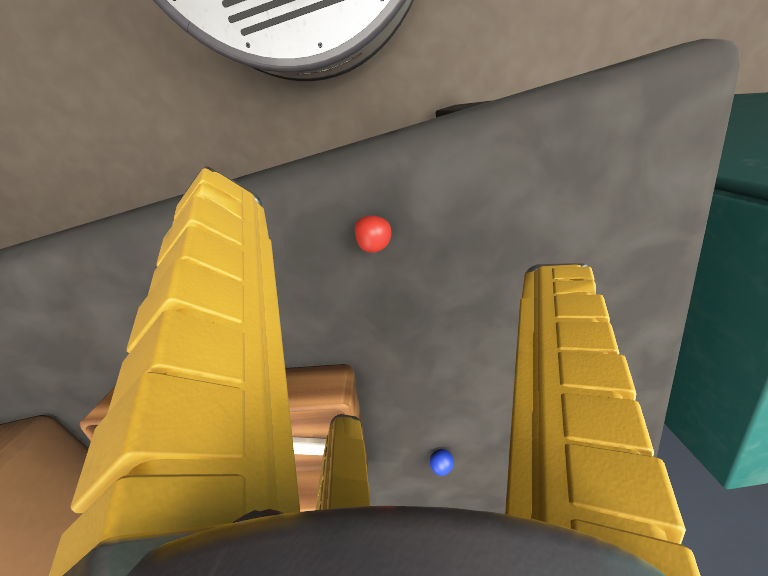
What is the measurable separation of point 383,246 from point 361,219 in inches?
0.93

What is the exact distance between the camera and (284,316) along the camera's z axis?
272mm

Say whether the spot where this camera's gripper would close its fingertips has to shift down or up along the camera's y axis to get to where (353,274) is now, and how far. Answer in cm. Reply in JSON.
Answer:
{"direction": "up", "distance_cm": 2.2}

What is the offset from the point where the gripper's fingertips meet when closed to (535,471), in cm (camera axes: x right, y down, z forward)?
(3.1, 2.3, -7.5)

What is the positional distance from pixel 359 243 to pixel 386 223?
0.023 meters

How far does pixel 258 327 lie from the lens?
6.7cm

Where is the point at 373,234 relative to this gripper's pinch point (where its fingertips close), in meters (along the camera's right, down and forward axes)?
(-0.005, -0.047, 0.079)

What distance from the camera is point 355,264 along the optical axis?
0.251 metres

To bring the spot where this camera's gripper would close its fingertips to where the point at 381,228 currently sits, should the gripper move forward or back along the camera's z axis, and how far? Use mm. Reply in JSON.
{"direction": "forward", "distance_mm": 80}

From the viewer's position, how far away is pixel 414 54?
2.631 ft

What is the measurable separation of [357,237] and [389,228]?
0.023 metres

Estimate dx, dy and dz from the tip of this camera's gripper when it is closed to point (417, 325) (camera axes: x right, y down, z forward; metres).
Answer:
(0.031, 0.021, 0.144)

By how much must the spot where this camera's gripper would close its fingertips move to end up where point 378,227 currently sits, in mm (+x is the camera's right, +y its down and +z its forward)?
(-1, -52, 79)

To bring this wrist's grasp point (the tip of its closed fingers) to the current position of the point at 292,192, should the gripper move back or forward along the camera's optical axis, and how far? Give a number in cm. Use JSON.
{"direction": "forward", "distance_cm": 8.9}

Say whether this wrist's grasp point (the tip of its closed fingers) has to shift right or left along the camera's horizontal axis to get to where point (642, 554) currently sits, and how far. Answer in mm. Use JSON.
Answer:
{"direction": "right", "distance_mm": 39}

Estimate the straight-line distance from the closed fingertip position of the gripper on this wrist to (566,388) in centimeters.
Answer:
7.7

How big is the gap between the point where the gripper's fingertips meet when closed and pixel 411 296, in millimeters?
132

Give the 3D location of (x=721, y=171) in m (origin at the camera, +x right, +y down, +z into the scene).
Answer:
(0.431, -0.149, 0.412)

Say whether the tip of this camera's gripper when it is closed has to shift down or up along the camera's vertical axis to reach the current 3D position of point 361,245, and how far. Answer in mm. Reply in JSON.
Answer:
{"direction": "up", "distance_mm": 41}

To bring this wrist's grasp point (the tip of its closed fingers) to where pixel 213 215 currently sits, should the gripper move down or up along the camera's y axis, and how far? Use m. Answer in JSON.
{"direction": "up", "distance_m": 0.030}
